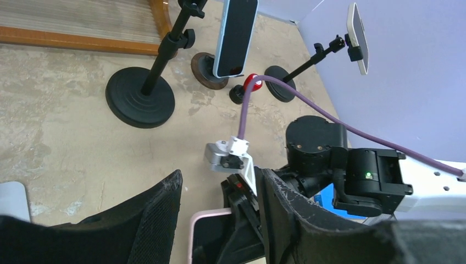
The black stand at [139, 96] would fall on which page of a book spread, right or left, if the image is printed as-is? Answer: left
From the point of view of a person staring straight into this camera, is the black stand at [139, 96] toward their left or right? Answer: right
